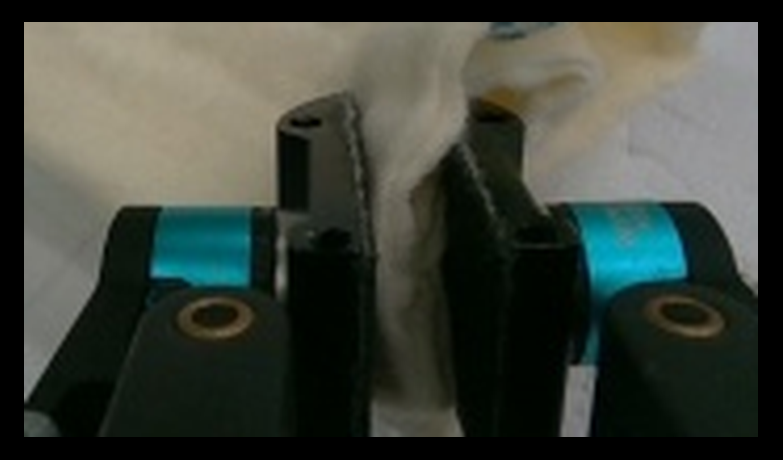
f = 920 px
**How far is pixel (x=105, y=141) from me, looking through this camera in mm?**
115 millimetres

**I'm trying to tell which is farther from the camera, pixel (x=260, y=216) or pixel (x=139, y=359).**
pixel (x=260, y=216)

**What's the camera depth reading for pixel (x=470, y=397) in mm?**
88 millimetres

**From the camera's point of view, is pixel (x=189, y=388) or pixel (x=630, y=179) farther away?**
pixel (x=630, y=179)

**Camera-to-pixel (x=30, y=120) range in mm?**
117 millimetres

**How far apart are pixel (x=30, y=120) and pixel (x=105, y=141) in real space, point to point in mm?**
12 millimetres

